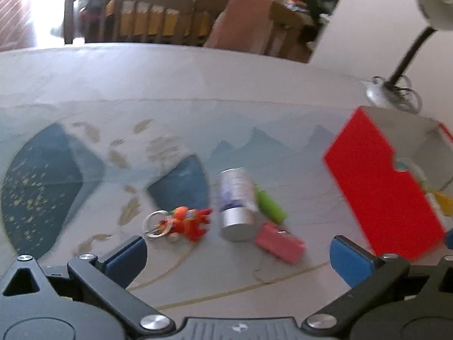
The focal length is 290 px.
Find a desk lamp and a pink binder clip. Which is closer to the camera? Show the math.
Desk lamp: at (449, 3), depth: about 36.4 cm
Pink binder clip: at (280, 243), depth: about 28.2 cm
Comparison: 28.2 < 36.4
Closer to the camera: pink binder clip
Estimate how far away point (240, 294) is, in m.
0.25
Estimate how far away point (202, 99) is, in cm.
43.2
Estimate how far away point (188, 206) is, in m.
0.30
